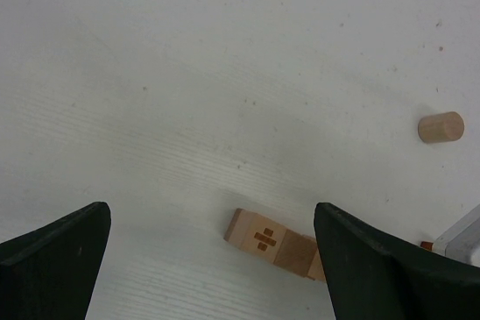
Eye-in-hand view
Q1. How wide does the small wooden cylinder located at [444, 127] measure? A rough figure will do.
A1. Approximately 29 mm

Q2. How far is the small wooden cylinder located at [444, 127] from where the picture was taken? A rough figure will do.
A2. Approximately 336 mm

